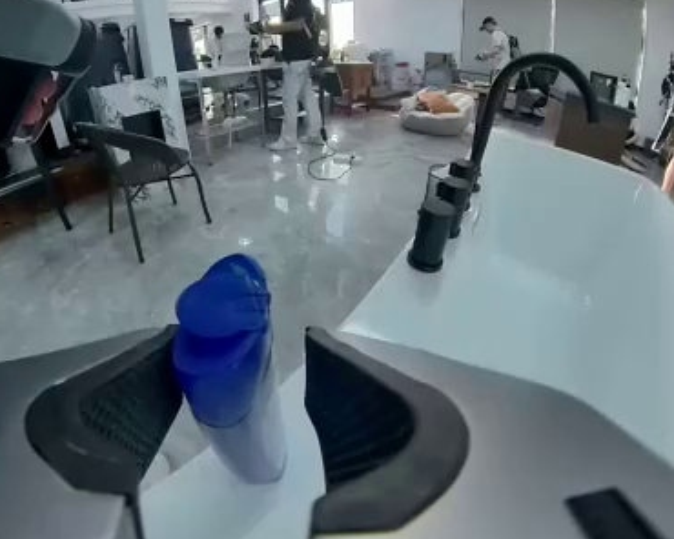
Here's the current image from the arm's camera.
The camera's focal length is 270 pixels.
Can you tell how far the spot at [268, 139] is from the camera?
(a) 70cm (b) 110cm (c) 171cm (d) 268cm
d
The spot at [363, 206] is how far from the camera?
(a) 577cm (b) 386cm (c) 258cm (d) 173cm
d
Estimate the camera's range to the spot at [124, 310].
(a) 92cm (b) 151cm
a
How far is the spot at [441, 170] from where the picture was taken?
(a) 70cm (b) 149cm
b
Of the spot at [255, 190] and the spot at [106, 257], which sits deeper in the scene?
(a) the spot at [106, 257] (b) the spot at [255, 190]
b
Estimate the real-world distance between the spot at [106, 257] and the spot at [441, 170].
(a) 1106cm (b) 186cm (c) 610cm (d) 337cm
b
